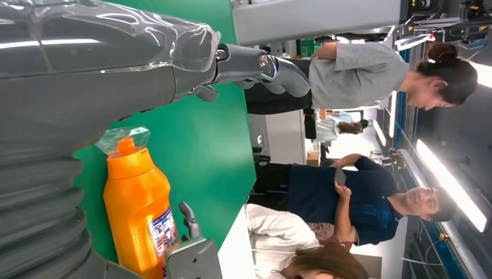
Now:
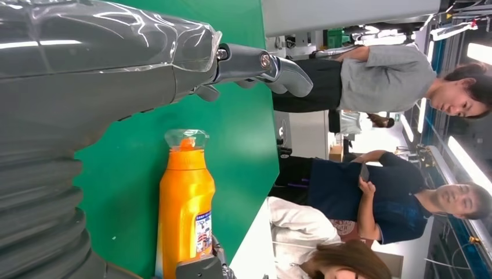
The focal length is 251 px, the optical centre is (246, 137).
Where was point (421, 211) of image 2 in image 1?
[393, 213]
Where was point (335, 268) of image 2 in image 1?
[314, 272]
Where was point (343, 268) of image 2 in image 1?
[321, 271]
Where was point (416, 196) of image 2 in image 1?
[389, 199]
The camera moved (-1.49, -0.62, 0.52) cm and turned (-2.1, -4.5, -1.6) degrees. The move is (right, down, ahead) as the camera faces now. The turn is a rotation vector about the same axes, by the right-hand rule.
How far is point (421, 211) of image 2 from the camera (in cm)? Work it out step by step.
In image 1: (393, 213)
Lens distortion: small
Without the rotation = (393, 213) rotated by (2.1, 4.5, 1.6) degrees = (417, 211)
Shift in x = 417 - 421 = -4 px, too small to triangulate
Estimated depth: about 121.6 cm
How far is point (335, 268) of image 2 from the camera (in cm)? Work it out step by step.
In image 1: (314, 272)
Lens distortion: small
Without the rotation = (314, 272) rotated by (2.1, 4.5, 1.6) degrees = (330, 266)
Shift in x = 330 - 335 = -5 px, too small to triangulate
Estimated depth: about 86.7 cm
